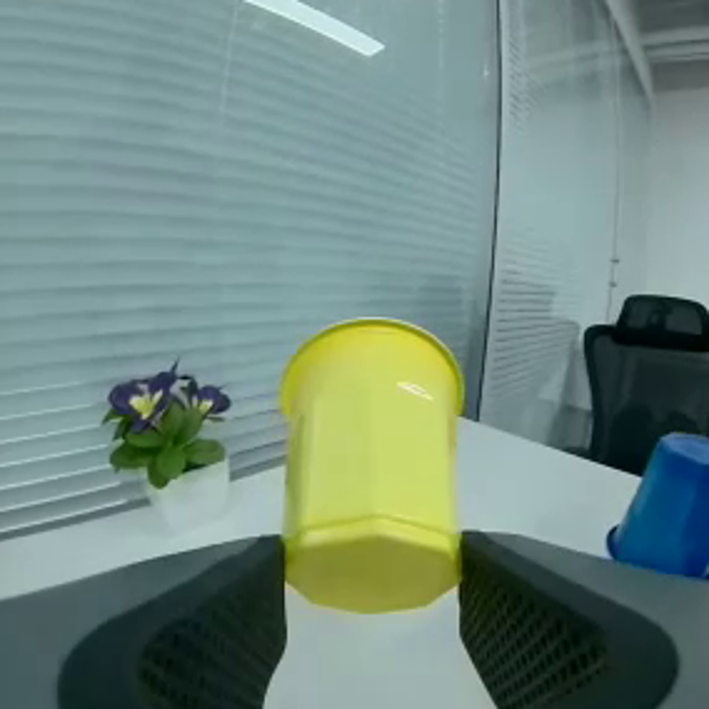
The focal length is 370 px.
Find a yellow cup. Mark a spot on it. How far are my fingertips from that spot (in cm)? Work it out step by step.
Where the fingertips would meet: pixel (403, 523), depth ~ 11.0 cm
Yellow cup: pixel (373, 393), depth ~ 11.0 cm
Ahead = object depth - fingertip depth = 11.0 - 11.0 = 0.0 cm
Right of the fingertips ~ -0.9 cm
Down from the fingertips ~ -4.1 cm
Total distance = sqrt(ahead**2 + right**2 + down**2) = sqrt(0.0**2 + (-0.9)**2 + (-4.1)**2) = 4.2 cm
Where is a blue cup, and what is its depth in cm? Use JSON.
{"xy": [667, 530], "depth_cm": 16.7}
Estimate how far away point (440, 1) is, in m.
0.52
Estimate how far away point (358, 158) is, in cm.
47.6
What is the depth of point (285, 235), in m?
0.43
